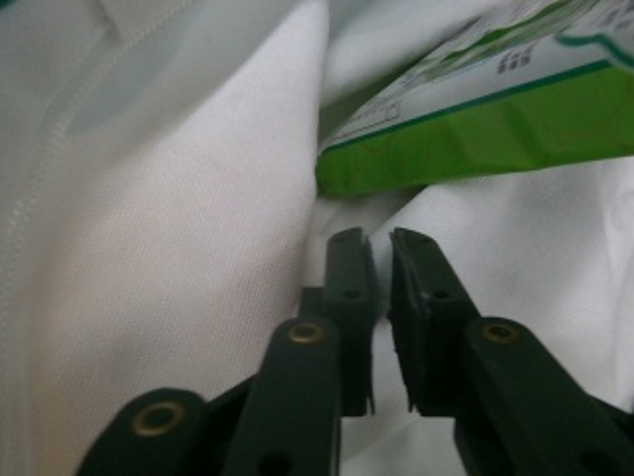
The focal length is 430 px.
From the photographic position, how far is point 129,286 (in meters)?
0.098

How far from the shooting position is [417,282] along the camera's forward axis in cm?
8.1

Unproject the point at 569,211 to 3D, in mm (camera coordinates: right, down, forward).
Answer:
(87, -9, 143)

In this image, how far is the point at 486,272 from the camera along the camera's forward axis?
0.126 metres

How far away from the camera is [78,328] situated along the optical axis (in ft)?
0.311

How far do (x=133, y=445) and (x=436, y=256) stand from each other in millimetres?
64

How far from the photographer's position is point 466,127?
0.098 metres

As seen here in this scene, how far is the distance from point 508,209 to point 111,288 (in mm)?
112

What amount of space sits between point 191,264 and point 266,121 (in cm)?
4.4

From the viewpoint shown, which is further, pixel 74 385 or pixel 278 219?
pixel 278 219

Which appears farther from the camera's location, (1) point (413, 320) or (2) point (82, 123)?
(2) point (82, 123)

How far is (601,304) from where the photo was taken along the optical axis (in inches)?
5.59

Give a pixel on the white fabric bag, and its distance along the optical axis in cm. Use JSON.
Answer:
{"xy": [163, 246], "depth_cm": 10.1}

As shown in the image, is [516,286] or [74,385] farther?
[516,286]

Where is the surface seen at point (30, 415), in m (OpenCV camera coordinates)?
(-0.060, 0.038, 0.093)

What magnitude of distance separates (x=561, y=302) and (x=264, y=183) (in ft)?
0.340

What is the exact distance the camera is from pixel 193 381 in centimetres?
9.9

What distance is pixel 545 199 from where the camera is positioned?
139 millimetres
